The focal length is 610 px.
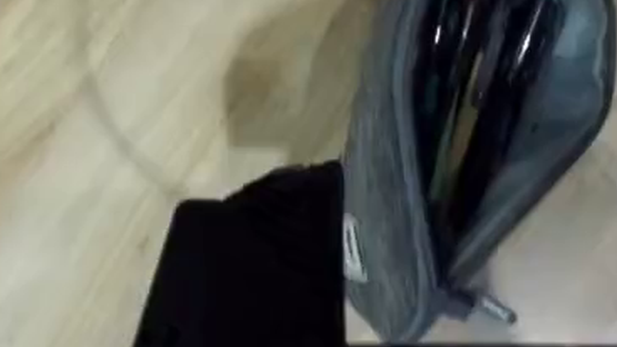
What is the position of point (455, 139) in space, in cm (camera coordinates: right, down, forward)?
(8.3, -1.9, 33.9)

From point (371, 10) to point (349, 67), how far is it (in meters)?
0.036

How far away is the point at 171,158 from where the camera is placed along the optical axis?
372 millimetres

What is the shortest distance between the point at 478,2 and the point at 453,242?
130 millimetres

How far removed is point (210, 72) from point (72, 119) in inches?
3.34

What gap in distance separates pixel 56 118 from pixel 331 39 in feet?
0.550

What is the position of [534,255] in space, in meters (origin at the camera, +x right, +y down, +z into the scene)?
(0.146, 0.053, 0.390)

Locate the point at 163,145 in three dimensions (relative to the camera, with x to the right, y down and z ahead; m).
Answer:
(-0.086, -0.017, 0.370)

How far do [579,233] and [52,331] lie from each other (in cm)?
33.7

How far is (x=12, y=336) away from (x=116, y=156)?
0.131 meters

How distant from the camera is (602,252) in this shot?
1.282 ft

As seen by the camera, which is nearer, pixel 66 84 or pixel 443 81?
pixel 443 81

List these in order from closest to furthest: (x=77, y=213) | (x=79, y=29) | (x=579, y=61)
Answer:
(x=579, y=61) → (x=79, y=29) → (x=77, y=213)

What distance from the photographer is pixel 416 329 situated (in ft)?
1.016

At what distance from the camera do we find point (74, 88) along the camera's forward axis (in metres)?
0.362

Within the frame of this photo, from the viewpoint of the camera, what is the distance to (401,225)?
0.292m

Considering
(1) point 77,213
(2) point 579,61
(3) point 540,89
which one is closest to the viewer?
(2) point 579,61

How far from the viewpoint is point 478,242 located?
295 millimetres

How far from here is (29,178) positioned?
37.4 centimetres

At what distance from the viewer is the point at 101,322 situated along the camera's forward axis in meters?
0.394

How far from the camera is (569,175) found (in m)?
0.379

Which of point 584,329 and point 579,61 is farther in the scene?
point 584,329

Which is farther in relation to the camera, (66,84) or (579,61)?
(66,84)
